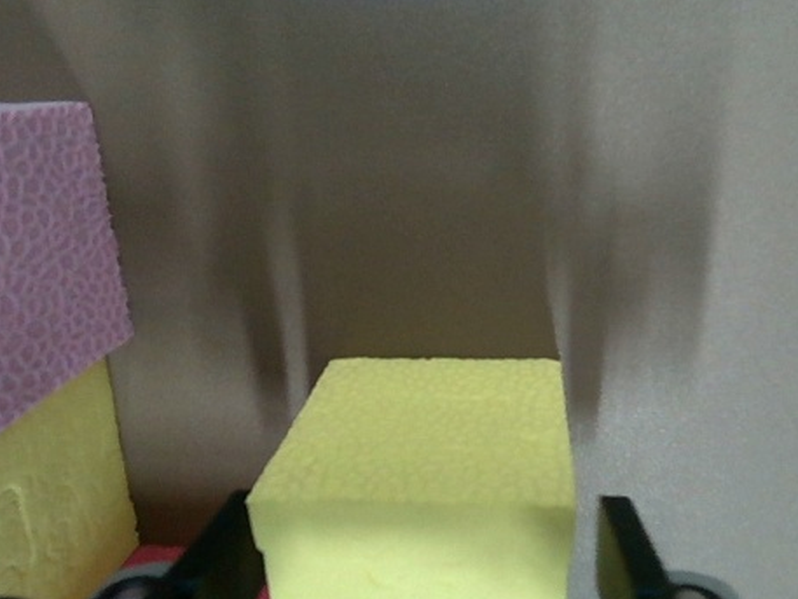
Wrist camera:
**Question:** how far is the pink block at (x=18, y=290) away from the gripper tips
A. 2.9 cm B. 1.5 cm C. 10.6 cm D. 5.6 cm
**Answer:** C

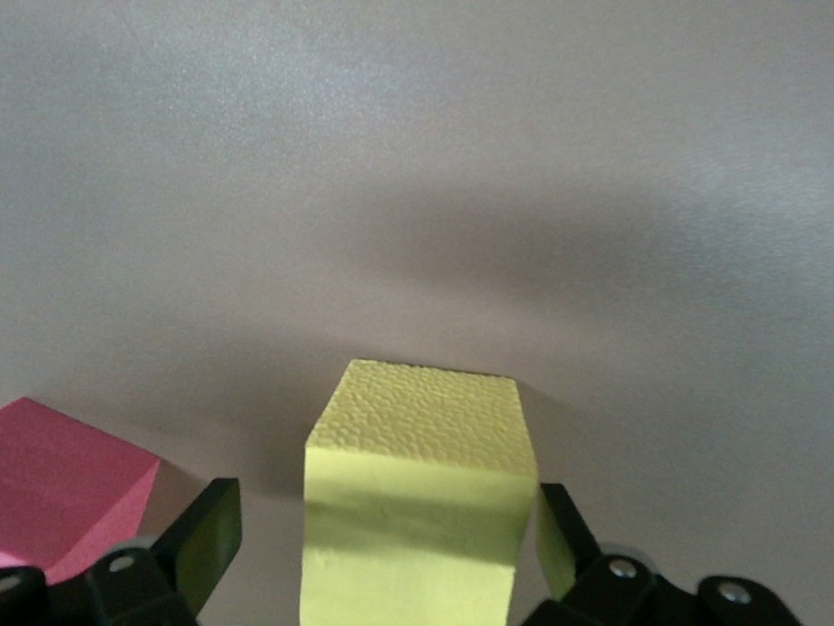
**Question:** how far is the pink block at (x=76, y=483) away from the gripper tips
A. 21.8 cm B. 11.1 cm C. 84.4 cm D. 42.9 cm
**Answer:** B

